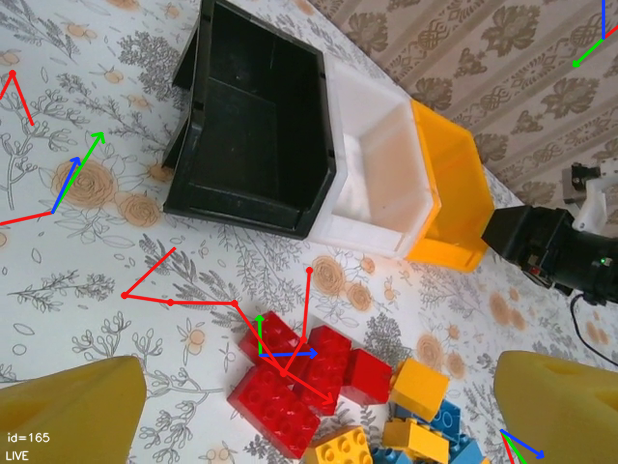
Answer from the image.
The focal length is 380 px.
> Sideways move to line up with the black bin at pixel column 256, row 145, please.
5.9 centimetres left
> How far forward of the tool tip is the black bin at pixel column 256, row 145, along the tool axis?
30.6 centimetres
